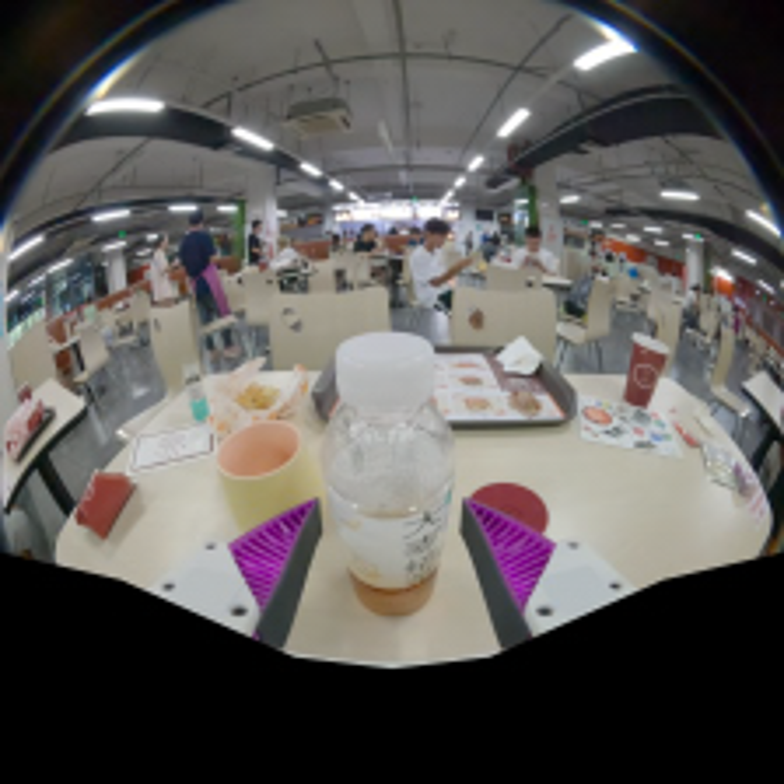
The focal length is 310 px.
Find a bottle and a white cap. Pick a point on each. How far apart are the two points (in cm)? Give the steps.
Bottle: at (386, 460), depth: about 12.1 cm
White cap: at (376, 372), depth: about 11.1 cm
Offset in the image plane: about 3.5 cm
Depth offset = 12.1 - 11.1 = 1.0 cm
Straight-line distance = sqrt(offset in the image plane^2 + depth offset^2) = sqrt(3.5^2 + 1.0^2) = 3.6 cm
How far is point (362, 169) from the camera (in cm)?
590.9
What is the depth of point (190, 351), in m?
1.031
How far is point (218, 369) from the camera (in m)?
2.773
